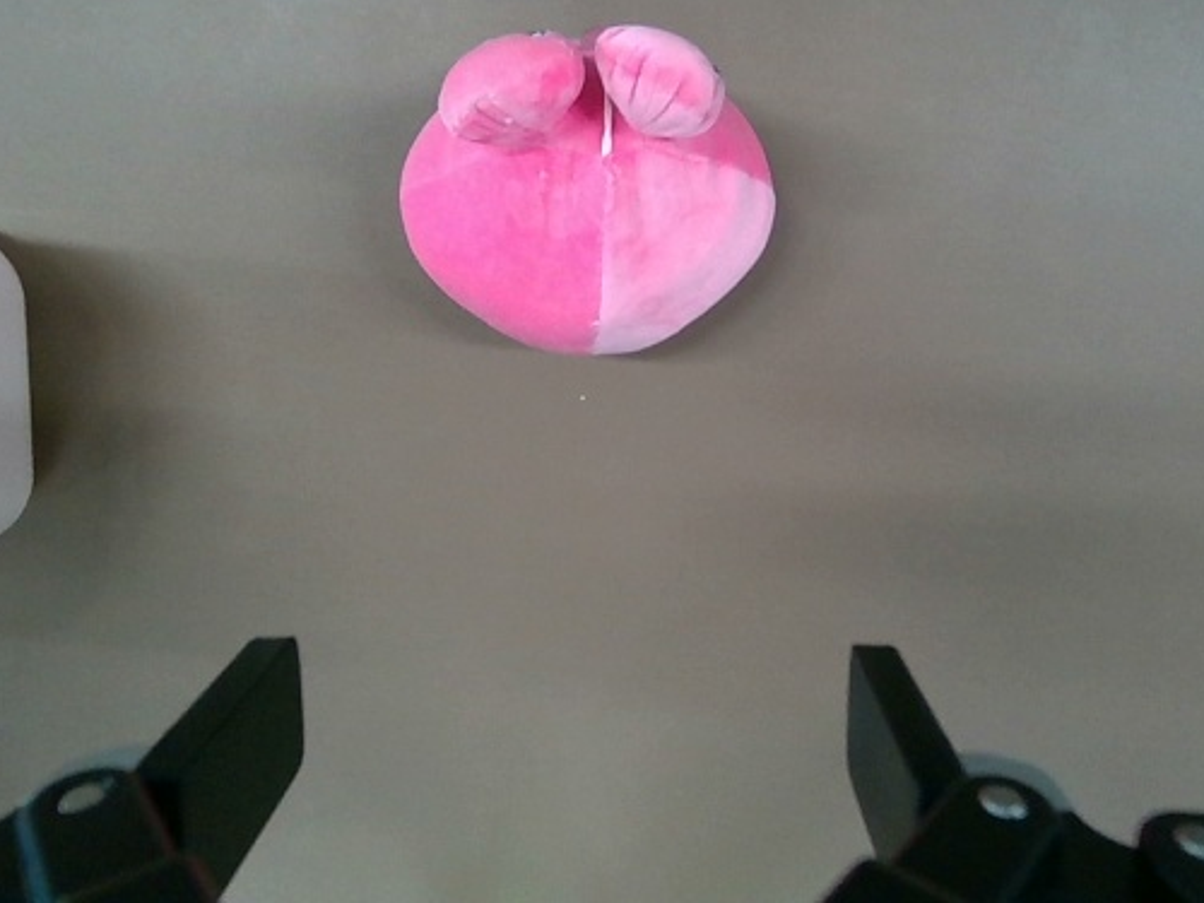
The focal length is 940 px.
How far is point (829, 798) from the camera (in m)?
0.621
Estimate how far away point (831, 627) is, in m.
0.597
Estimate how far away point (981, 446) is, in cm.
57.4
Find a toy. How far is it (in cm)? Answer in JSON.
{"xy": [588, 191], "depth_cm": 40.3}
